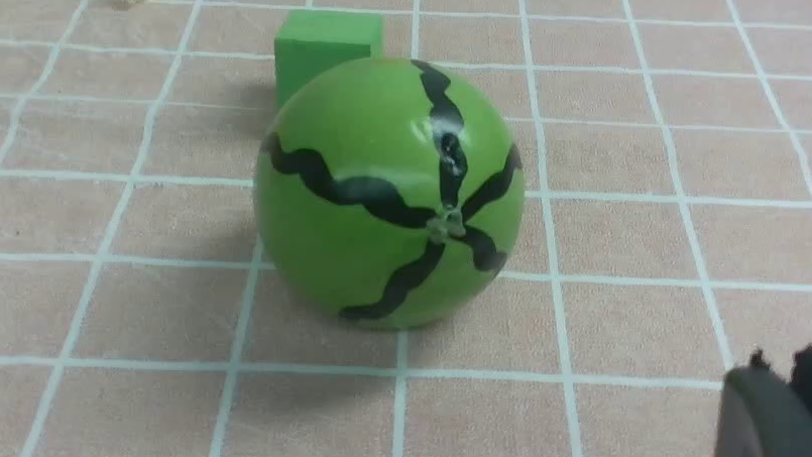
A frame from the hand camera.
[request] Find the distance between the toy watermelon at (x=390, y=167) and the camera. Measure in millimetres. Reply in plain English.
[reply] In camera coordinates, the toy watermelon at (x=390, y=167) has a depth of 229 millimetres.
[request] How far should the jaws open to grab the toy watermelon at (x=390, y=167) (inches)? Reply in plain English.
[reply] For the toy watermelon at (x=390, y=167), the width is 3 inches.
